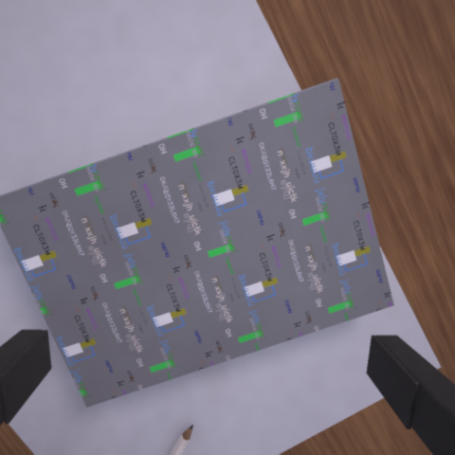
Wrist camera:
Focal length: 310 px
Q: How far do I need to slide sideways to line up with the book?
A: 0.6 centimeters to the left
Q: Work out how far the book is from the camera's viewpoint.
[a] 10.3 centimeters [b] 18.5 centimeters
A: b
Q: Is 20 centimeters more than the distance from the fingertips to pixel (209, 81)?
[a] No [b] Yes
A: b
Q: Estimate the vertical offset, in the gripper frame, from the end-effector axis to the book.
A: 0.9 centimeters up
